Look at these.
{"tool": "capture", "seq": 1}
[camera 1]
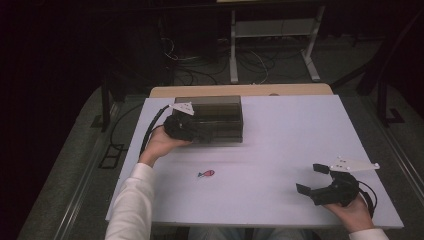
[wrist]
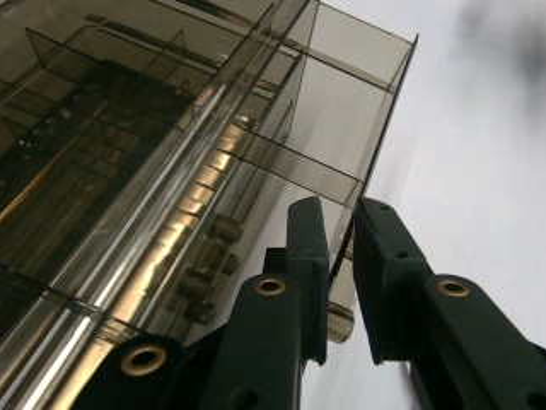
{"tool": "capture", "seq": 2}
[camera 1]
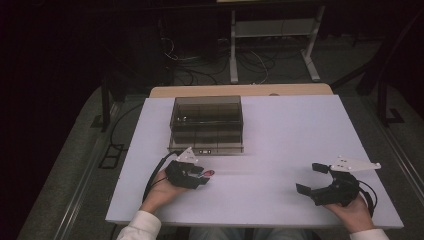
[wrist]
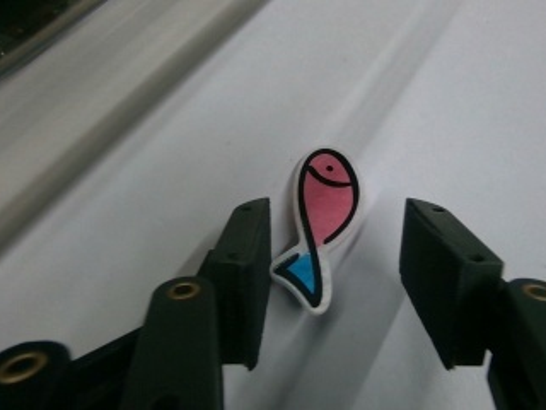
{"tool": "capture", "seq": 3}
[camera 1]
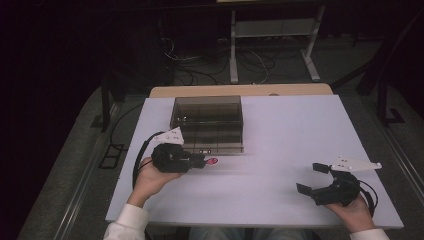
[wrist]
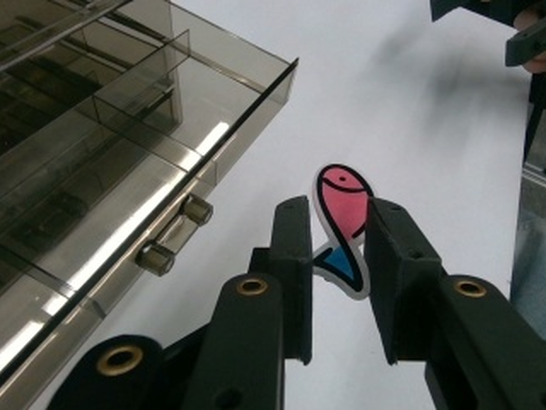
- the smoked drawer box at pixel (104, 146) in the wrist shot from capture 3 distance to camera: 22.3 centimeters
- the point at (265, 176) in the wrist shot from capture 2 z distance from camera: 12.3 centimeters
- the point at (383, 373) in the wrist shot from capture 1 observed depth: 18.0 centimeters
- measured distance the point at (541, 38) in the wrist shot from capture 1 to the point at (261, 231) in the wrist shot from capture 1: 37.4 centimeters
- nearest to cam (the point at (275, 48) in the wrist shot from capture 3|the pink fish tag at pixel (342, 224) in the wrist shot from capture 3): the pink fish tag at pixel (342, 224) in the wrist shot from capture 3
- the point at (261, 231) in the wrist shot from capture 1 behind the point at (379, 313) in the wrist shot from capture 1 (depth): 12.8 centimeters
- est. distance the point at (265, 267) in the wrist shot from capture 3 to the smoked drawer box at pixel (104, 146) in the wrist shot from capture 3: 17.6 centimeters
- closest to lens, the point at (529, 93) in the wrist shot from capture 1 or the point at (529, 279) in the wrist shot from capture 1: the point at (529, 279) in the wrist shot from capture 1
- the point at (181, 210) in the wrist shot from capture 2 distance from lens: 11.7 centimeters
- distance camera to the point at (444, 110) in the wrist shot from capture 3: 34.9 centimeters
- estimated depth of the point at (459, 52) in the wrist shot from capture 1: 32.4 centimeters
